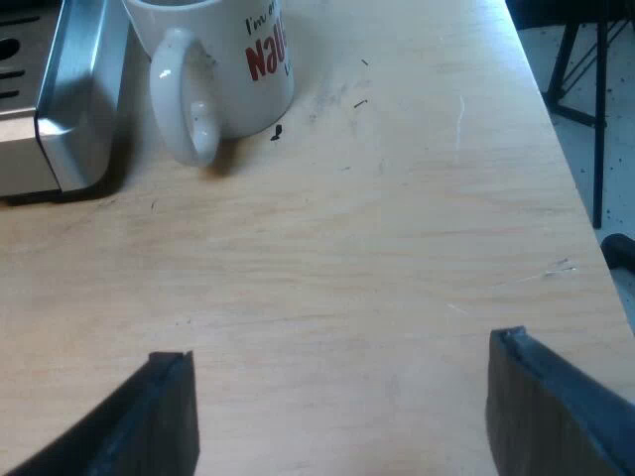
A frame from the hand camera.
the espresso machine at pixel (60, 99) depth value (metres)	0.335
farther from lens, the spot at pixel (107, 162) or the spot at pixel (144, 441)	spot at pixel (107, 162)
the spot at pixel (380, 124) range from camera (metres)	0.379
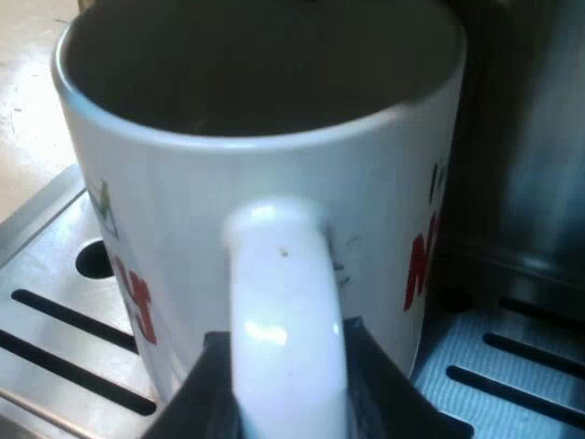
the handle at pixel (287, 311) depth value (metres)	0.094
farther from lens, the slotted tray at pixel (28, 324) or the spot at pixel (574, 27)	slotted tray at pixel (28, 324)
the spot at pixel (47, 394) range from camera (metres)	0.183
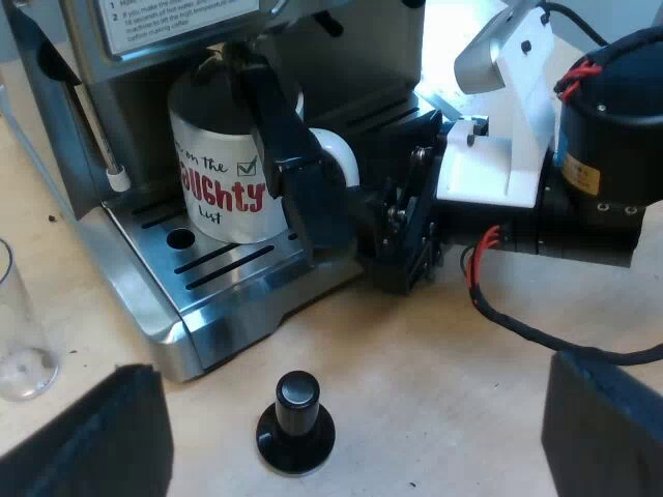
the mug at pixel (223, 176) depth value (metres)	0.376
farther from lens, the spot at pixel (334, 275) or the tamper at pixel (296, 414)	spot at pixel (334, 275)
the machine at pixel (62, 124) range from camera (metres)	0.386
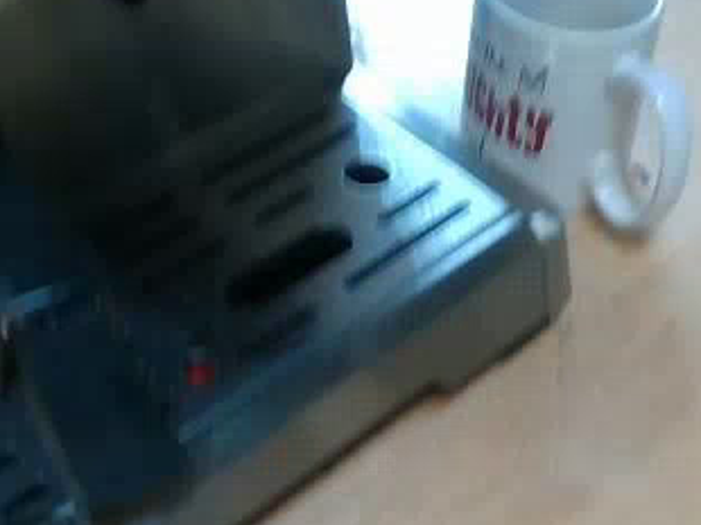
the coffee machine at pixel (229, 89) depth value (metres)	0.534
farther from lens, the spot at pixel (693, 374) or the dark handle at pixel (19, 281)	spot at pixel (693, 374)
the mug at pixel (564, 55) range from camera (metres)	0.544
